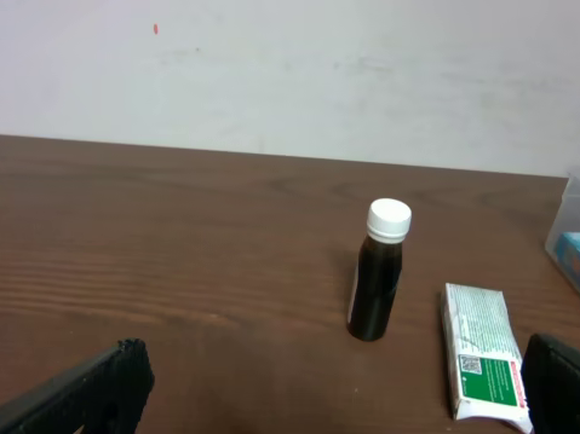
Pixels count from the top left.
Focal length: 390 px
Turned upside down, would this picture show the white cap at column 390, row 210 on the gripper's left? -> yes
A card covers exactly one half of the image, right or left. Which half must it be if the white cap at column 390, row 210 is showing? -> left
